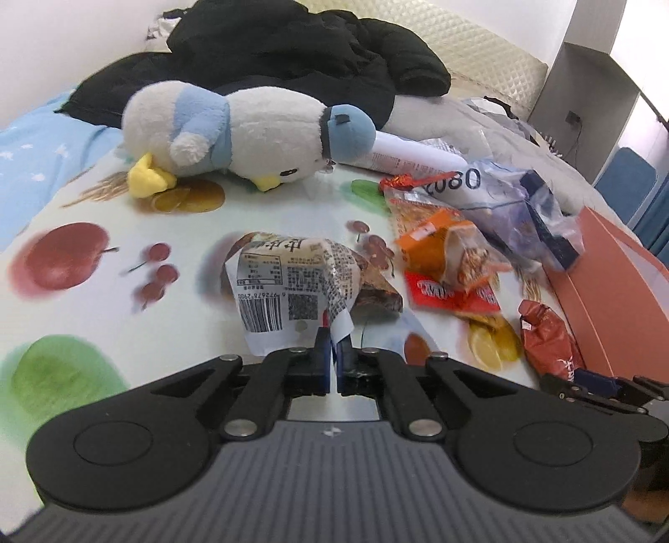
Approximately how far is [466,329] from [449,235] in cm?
8.6

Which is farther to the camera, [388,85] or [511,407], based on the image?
[388,85]

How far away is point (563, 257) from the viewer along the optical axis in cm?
32.6

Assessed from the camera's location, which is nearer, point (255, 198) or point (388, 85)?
point (255, 198)

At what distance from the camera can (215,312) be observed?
205 mm

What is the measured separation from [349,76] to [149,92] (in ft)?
1.286

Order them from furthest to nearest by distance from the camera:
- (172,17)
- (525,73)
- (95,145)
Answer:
1. (525,73)
2. (172,17)
3. (95,145)

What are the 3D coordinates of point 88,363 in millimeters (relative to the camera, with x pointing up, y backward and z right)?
(-62, -140, -150)

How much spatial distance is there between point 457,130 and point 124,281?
22.33 inches

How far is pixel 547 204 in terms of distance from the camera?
0.343 metres

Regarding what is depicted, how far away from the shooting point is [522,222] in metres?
0.334

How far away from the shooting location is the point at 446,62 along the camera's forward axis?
1447mm

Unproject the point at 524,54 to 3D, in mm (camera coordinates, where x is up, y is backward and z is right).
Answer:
(1269, -1319, 1164)

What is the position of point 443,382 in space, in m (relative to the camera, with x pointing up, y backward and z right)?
(-0.035, -0.082, 0.031)

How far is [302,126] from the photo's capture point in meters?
0.278

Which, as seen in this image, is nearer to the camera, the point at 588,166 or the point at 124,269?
the point at 124,269

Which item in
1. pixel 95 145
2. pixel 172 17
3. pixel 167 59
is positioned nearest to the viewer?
pixel 95 145

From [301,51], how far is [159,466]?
0.554 metres

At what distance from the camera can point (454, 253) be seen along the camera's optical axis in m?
0.261

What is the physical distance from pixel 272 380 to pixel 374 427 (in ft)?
0.110

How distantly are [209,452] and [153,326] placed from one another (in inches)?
6.29

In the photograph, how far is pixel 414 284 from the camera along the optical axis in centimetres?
27.7

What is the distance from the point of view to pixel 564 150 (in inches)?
63.70
